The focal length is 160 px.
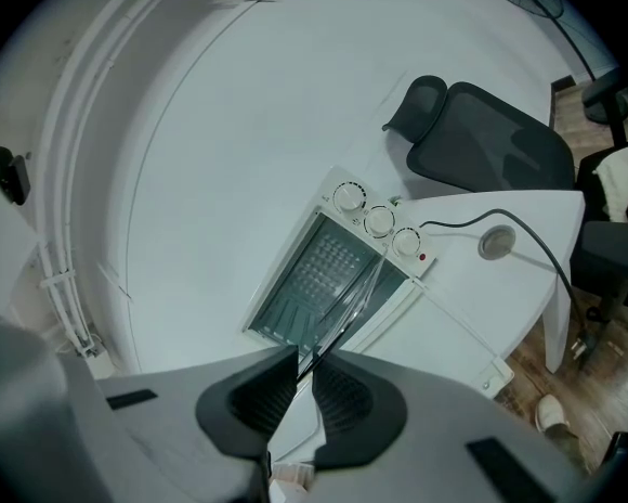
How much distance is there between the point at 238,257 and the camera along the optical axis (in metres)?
0.748

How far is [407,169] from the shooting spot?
60.6 cm

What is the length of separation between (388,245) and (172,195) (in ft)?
3.454

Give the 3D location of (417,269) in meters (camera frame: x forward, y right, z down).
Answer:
(0.281, 0.195, 0.031)

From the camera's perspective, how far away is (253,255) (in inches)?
29.06

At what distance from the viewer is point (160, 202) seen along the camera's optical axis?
0.723 metres

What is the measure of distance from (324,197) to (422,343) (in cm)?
28.3

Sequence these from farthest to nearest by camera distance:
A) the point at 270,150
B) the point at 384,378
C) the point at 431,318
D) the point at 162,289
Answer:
the point at 162,289 → the point at 270,150 → the point at 431,318 → the point at 384,378

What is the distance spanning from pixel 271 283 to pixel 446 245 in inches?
14.47

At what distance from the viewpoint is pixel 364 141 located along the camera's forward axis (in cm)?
59.8

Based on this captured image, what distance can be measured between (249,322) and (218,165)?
2.386 feet

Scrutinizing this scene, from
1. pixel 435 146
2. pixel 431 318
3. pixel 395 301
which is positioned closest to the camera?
pixel 431 318

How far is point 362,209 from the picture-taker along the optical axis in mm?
266

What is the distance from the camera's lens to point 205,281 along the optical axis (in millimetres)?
799

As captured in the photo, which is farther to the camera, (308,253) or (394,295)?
(308,253)

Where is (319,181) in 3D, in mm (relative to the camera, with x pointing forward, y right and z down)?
(648, 26, -286)

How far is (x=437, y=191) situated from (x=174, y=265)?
4.676ft

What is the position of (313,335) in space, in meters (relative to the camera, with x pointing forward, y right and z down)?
(0.472, 0.000, 0.262)

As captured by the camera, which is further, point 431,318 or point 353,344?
point 353,344

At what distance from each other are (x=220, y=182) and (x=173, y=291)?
2.540 feet

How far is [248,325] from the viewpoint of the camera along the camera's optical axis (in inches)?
13.62

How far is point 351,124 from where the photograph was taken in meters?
0.586
